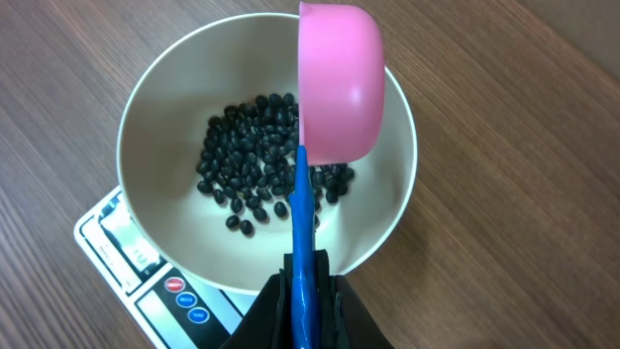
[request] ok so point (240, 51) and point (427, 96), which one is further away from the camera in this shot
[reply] Point (427, 96).
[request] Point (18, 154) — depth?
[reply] 275 mm.
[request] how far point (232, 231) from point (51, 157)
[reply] 185 mm.
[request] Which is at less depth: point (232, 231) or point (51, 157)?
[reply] Point (232, 231).
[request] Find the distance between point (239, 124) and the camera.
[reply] 242 mm.
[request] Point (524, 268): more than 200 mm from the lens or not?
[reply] Yep.
